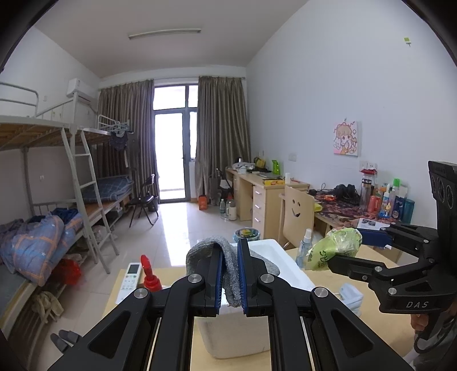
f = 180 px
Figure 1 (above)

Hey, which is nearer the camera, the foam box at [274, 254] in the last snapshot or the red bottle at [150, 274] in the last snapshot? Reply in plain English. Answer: The nearer to the camera, of the foam box at [274, 254] in the last snapshot and the red bottle at [150, 274] in the last snapshot, is the red bottle.
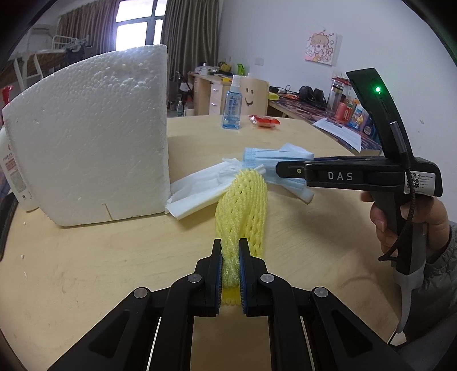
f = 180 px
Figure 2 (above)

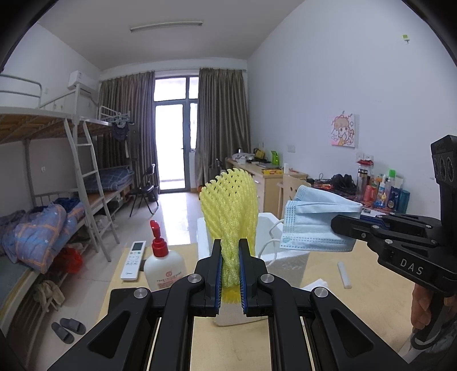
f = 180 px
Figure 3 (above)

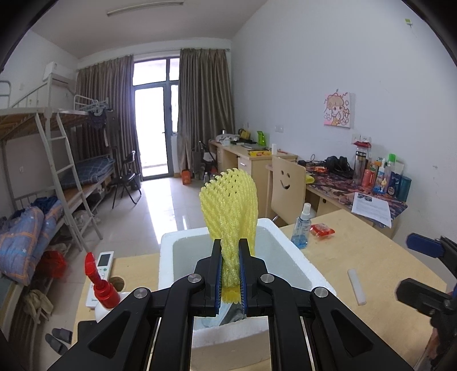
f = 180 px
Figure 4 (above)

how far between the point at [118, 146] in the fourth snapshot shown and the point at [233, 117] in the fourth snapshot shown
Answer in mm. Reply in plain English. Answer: Measured in 3D, the distance from the point at [118, 146] in the fourth snapshot shown to the point at [233, 117] in the fourth snapshot shown is 2389 millimetres.
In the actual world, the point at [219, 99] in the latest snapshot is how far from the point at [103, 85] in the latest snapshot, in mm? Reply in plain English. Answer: A straight line from the point at [219, 99] in the latest snapshot to the point at [103, 85] in the latest snapshot would be 2477 millimetres long.
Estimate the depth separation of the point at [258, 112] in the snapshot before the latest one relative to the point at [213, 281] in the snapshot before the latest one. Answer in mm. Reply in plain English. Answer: Relative to the point at [213, 281] in the snapshot before the latest one, the point at [258, 112] in the snapshot before the latest one is further back by 2952 millimetres.
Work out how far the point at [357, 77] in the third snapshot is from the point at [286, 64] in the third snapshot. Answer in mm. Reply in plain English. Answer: Taking depth into account, the point at [357, 77] in the third snapshot and the point at [286, 64] in the third snapshot are 1328 millimetres apart.
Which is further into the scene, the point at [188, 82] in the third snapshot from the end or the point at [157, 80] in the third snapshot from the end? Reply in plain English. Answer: Depth comparison of the point at [188, 82] in the third snapshot from the end and the point at [157, 80] in the third snapshot from the end: the farther is the point at [188, 82] in the third snapshot from the end.
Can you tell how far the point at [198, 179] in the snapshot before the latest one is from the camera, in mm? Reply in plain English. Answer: The estimated depth of the point at [198, 179] in the snapshot before the latest one from the camera is 3657 millimetres.
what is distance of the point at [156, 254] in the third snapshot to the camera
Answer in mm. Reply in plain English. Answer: Looking through the camera, the point at [156, 254] in the third snapshot is about 263 millimetres away.
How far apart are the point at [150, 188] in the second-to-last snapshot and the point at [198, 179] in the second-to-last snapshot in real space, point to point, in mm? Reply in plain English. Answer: In the real scene, the point at [150, 188] in the second-to-last snapshot and the point at [198, 179] in the second-to-last snapshot are separated by 1212 millimetres, point to point.
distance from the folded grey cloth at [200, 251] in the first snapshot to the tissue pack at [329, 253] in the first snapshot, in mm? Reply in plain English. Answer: The distance separating the folded grey cloth at [200, 251] in the first snapshot and the tissue pack at [329, 253] in the first snapshot is roughly 105 millimetres.
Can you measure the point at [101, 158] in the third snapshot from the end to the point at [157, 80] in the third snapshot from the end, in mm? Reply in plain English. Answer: The straight-line distance between the point at [101, 158] in the third snapshot from the end and the point at [157, 80] in the third snapshot from the end is 75 millimetres.
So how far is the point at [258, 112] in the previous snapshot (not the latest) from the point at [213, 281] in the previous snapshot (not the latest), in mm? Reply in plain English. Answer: The point at [258, 112] in the previous snapshot (not the latest) and the point at [213, 281] in the previous snapshot (not the latest) sit about 3442 millimetres from each other.
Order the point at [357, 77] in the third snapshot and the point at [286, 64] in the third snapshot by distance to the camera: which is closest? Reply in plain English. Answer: Checking the point at [357, 77] in the third snapshot against the point at [286, 64] in the third snapshot, the one with less depth is the point at [357, 77] in the third snapshot.
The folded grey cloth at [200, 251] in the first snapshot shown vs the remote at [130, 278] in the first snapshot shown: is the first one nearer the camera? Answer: yes
